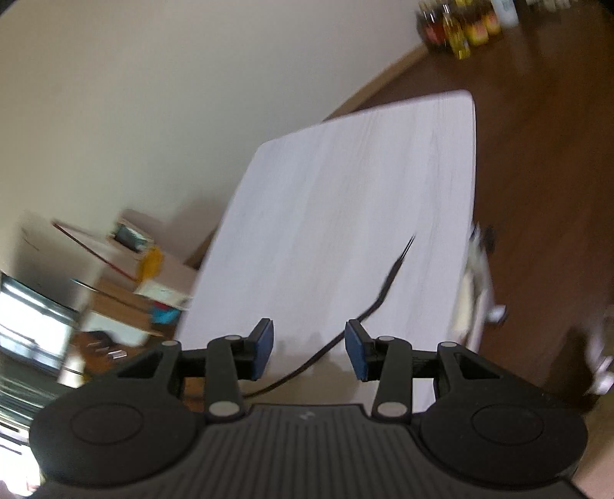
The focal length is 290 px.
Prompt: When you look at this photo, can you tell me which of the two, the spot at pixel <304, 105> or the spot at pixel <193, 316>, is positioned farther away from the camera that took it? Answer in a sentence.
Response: The spot at pixel <304, 105> is farther.

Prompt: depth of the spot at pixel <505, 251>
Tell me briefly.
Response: Close to 78.6 centimetres.

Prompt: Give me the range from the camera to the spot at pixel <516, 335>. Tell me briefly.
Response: Maybe 67.0 centimetres.

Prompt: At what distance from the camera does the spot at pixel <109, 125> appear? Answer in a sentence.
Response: That's 117.7 centimetres.

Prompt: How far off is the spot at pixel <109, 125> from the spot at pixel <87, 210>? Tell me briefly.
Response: Roughly 58.9 centimetres.

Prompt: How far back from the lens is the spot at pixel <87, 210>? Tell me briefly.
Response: 142.4 centimetres.

